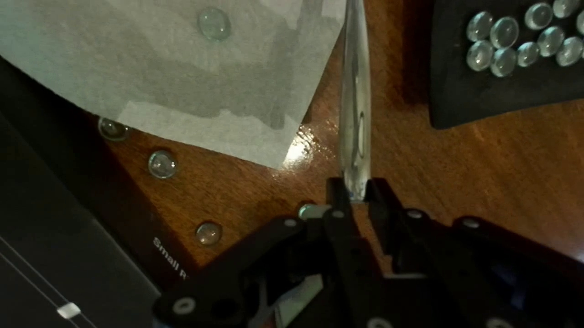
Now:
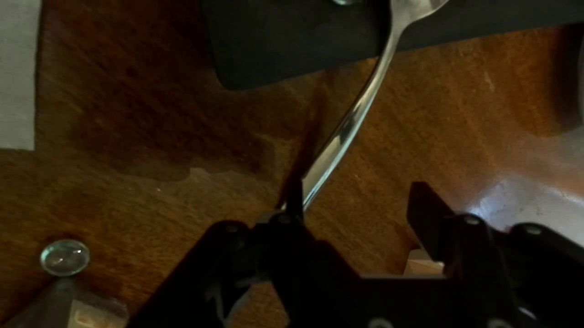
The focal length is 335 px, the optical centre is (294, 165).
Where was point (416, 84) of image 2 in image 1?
[540, 129]
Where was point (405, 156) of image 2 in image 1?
[526, 181]
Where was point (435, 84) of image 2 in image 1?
[555, 129]
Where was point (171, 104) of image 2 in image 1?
[382, 130]
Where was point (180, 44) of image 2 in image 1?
[396, 97]
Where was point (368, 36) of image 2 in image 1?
[513, 97]
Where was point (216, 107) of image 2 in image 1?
[406, 134]
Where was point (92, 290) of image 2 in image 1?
hidden
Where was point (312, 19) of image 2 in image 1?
[479, 86]
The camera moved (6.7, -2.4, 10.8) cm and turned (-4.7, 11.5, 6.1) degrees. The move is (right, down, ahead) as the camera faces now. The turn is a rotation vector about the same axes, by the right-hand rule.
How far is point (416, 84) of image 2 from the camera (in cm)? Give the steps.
Match in image 1: (540, 129)
Lens distortion: small
Corrected for the turn = (540, 129) rotated by (4.7, -11.5, -6.1) degrees = (446, 86)
Disparity in x = 446 − 416 = 30 px
Pixels from centre = 446 − 294 = 152 px
Depth = (focal length × move right − pixels from centre × move ahead) / disparity = (335 × 6.7 − 152 × 10.8) / 30 = (2244.5 − 1641.6) / 30 = 602.9 / 30 = 20.1 cm
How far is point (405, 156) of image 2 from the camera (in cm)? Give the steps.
Match in image 1: (526, 181)
Lens distortion: small
Corrected for the turn = (526, 181) rotated by (4.7, -11.5, -6.1) degrees = (437, 134)
Disparity in x = 437 − 405 = 32 px
Pixels from centre = 437 − 294 = 143 px
Depth = (focal length × move right − pixels from centre × move ahead) / disparity = (335 × 6.7 − 143 × 10.8) / 32 = (2244.5 − 1544.4) / 32 = 700.1 / 32 = 21.9 cm
